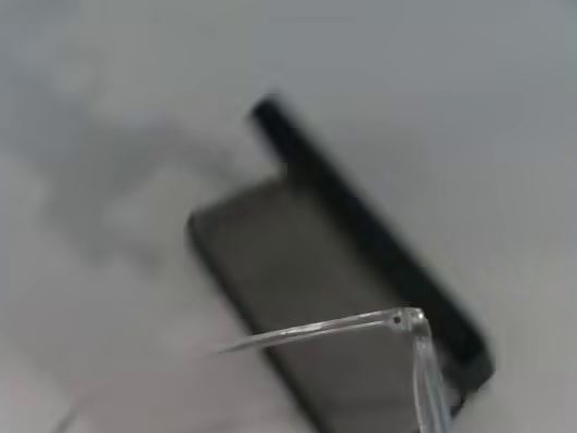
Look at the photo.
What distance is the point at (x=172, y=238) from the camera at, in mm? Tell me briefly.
The point at (x=172, y=238) is at a depth of 357 millimeters.

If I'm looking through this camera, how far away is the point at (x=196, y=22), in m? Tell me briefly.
The point at (x=196, y=22) has a depth from the camera of 0.456 meters.

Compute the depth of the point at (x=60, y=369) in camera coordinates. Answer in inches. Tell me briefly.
The point at (x=60, y=369) appears at a camera distance of 12.3 inches.

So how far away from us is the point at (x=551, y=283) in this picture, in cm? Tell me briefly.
The depth of the point at (x=551, y=283) is 36.5 centimeters.

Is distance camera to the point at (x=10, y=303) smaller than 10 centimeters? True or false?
False.

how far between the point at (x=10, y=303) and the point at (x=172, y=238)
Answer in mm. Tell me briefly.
The distance from the point at (x=10, y=303) to the point at (x=172, y=238) is 86 millimeters.

